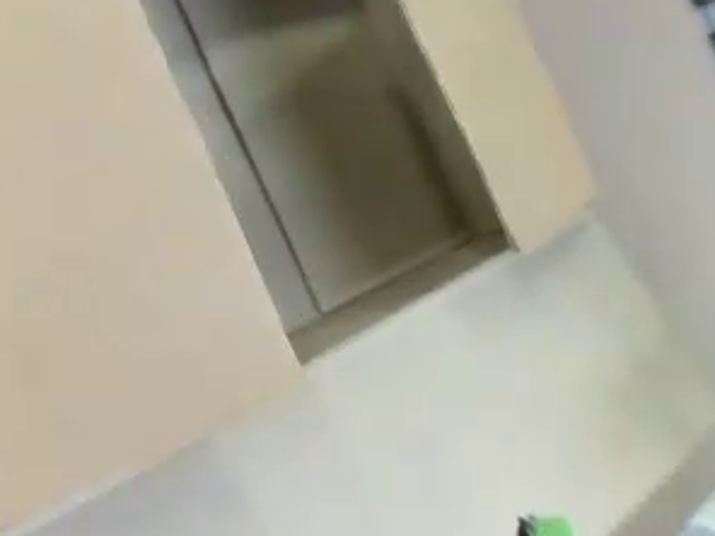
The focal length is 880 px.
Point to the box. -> 15,158
